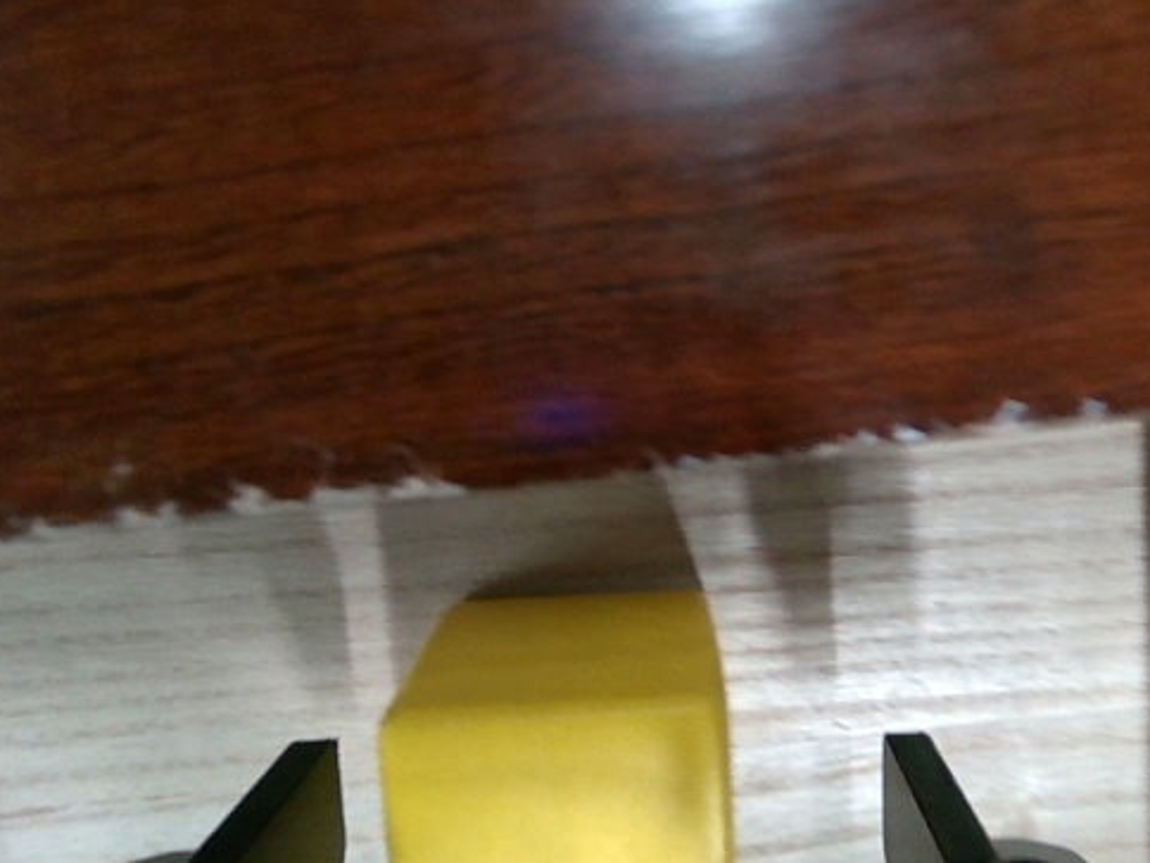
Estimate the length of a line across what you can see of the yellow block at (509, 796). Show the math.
Actual size ~ 4.7 cm
Opposite edges: (386, 802), (728, 787)
Size in the image = sqrt((728 - 386)**2 + (802 - 787)**2) = 342 px
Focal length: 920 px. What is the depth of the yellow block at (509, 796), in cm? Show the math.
Distance = focal length * actual size / size in the image = 920 * 4.7 / 342 = 12.6 cm
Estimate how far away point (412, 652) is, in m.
0.175
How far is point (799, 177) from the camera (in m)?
0.082
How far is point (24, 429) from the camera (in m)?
0.081
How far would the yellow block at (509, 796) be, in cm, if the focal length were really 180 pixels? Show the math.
Distance = focal length * actual size / size in the image = 180 * 4.7 / 342 = 2.5 cm
